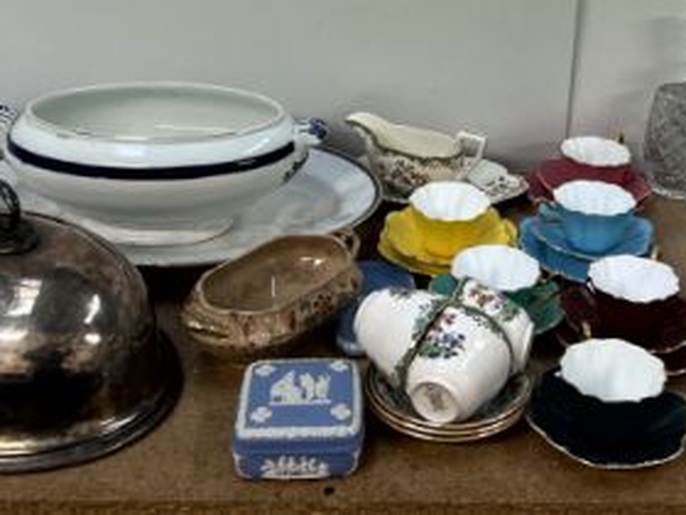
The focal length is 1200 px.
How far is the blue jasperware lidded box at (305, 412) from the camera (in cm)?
66.9
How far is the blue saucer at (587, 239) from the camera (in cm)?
92.3
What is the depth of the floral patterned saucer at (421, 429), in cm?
71.0
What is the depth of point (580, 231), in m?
0.904
